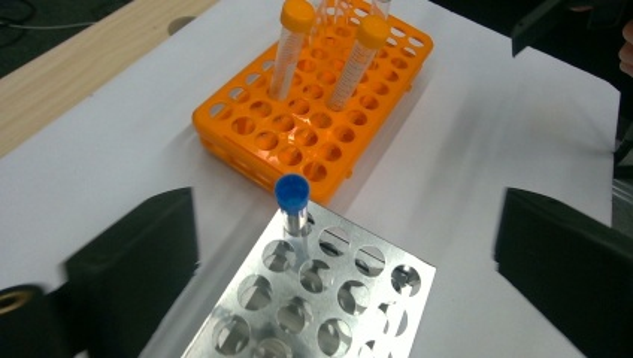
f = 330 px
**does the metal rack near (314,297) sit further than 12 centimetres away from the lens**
Yes.

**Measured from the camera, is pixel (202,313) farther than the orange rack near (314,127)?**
No.

